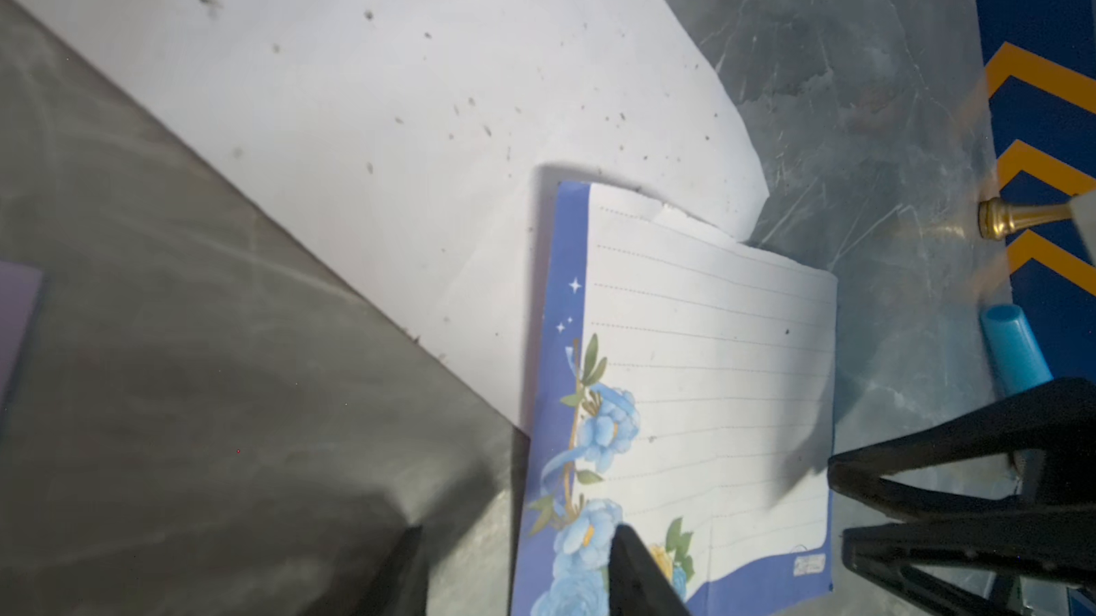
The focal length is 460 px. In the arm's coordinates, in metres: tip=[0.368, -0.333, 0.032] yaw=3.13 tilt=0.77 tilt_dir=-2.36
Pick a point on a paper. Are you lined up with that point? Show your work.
Paper: at (688, 328)
Going straight down, the gripper lands at: (488, 524)
Offset right in the picture ≈ 0.074 m
Offset up in the picture ≈ 0.042 m
Picture right, in the arm's axes = (cos(yaw), sin(yaw)) = (cos(3.13), sin(3.13)) = (-1.000, 0.012)
Picture up, in the arm's axes = (-sin(yaw), cos(yaw)) = (-0.012, -1.000)
Move = offset right × picture right + offset up × picture up = 0.074 × (-1.000, 0.012) + 0.042 × (-0.012, -1.000) = (-0.075, -0.041) m
New position = tip + move = (0.368, -0.333) + (-0.075, -0.041) = (0.293, -0.374) m
Distance to move = √((-0.075)² + (-0.041)²) = 0.085 m
Lined up (within 0.02 m)? 0.085 ≥ 0.02, so no
